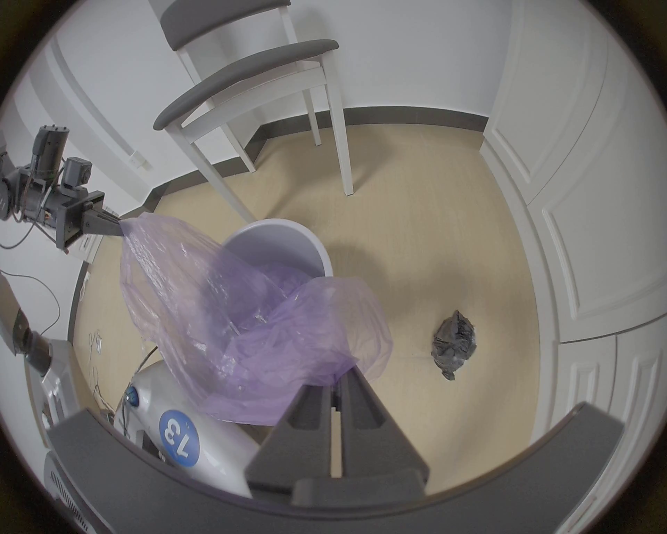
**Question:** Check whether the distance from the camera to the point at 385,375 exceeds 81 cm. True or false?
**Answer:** false

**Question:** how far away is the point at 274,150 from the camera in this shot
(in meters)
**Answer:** around 0.781 m

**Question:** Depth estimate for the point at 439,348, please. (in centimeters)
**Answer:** around 28.8 cm

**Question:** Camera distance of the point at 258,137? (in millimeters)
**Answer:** around 758 mm

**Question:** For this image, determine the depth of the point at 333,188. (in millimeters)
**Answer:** around 606 mm

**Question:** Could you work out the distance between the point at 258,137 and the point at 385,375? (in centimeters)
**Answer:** around 111.5 cm

